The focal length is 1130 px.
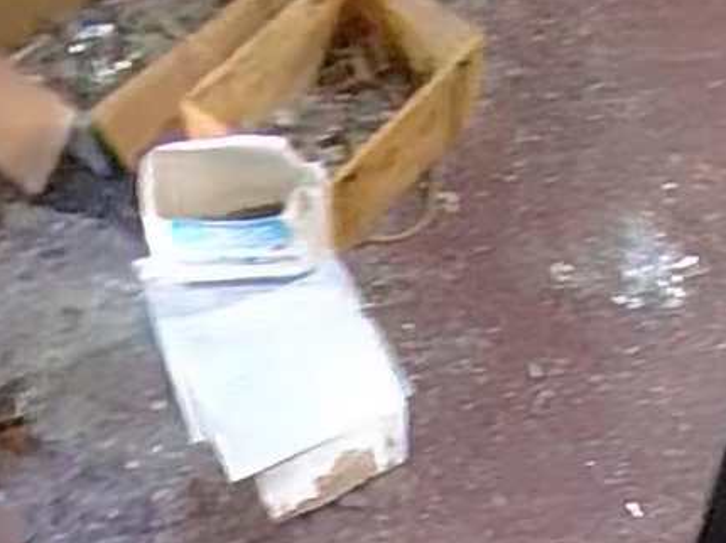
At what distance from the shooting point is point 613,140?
1.856 meters

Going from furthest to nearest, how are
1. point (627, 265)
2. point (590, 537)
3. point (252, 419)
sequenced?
point (627, 265), point (590, 537), point (252, 419)

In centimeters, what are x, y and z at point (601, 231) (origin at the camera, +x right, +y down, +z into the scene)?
(37.8, -6.3, 176.2)

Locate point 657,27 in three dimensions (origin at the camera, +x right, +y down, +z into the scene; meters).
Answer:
(0.529, -0.441, 1.990)

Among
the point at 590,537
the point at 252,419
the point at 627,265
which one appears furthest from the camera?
the point at 627,265

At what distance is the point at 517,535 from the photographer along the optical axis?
4.949ft

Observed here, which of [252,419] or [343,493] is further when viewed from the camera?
[343,493]

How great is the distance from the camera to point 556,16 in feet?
6.623

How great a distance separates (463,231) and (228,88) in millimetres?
407

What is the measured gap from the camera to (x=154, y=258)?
1.381 m

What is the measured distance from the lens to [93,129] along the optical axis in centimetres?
167.6

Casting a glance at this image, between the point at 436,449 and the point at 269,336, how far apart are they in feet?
1.217

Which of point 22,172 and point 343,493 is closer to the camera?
point 343,493

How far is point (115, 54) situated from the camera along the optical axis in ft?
6.252

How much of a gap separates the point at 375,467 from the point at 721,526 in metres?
0.973

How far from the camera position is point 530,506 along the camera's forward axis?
5.021ft

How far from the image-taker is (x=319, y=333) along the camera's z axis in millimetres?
1338

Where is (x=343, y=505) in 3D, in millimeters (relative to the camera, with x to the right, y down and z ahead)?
(-24, 317, 1549)

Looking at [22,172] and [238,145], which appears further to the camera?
[22,172]

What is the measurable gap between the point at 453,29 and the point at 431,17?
0.124 ft

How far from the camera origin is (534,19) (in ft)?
6.646

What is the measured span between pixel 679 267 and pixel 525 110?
0.402m

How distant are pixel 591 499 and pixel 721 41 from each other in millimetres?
901
